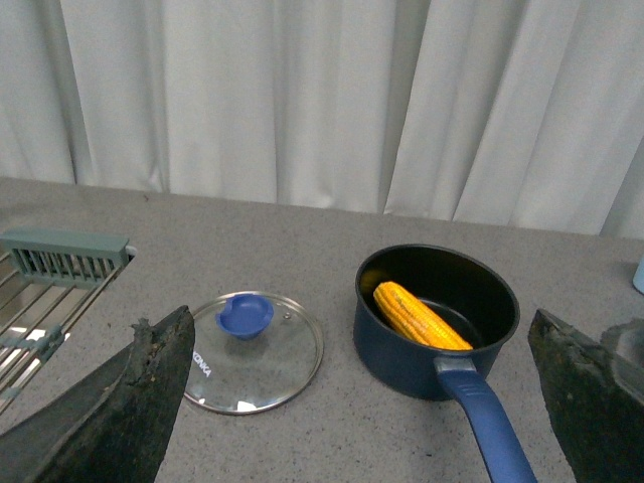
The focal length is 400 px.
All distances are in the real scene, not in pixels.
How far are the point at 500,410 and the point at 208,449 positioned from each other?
245 mm

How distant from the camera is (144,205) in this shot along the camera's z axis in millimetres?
710

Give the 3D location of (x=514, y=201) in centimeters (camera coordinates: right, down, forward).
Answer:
(33.3, -8.0, 69.1)

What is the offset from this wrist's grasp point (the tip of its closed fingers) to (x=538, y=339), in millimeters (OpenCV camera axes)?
(41, 3, -7)

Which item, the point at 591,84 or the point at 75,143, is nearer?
the point at 591,84

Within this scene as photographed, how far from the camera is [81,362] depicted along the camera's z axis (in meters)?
0.424

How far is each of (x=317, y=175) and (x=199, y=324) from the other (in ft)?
1.142

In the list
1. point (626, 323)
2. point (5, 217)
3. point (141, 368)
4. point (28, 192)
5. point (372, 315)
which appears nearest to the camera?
point (141, 368)

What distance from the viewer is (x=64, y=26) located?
622 millimetres

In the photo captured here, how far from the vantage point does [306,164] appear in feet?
2.300

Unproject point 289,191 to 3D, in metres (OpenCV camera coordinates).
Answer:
(-0.059, -0.102, 0.736)

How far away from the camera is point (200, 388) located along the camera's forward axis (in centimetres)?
39.7

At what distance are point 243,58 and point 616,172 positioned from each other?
0.622 metres

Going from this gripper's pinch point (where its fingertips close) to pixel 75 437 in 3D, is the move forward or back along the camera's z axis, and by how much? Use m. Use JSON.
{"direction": "back", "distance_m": 0.042}

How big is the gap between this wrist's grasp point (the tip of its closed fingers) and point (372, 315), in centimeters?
29.2

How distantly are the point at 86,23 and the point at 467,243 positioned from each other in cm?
68.0

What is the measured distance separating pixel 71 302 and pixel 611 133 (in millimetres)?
857

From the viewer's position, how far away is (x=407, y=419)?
15.20 inches

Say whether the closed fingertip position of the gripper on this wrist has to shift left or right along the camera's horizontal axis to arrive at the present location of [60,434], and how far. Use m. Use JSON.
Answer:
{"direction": "left", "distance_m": 0.050}

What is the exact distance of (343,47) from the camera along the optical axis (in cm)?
57.9

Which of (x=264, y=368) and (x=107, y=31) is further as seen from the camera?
(x=107, y=31)

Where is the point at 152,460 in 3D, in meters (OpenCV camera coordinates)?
(-0.034, 0.043, 0.080)

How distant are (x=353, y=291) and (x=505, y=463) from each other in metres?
0.310

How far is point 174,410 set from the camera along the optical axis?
0.088 meters

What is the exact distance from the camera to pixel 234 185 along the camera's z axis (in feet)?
2.383

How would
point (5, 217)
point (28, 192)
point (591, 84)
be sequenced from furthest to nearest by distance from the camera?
point (28, 192)
point (5, 217)
point (591, 84)

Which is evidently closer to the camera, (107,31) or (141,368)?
(141,368)
